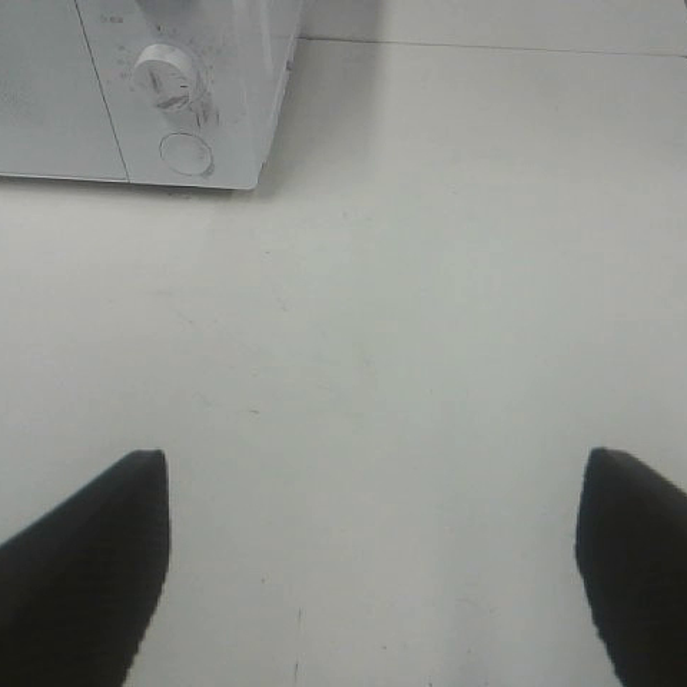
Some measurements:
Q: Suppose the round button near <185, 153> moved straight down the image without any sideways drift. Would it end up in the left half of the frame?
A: yes
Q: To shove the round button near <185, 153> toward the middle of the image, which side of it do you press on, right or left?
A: left
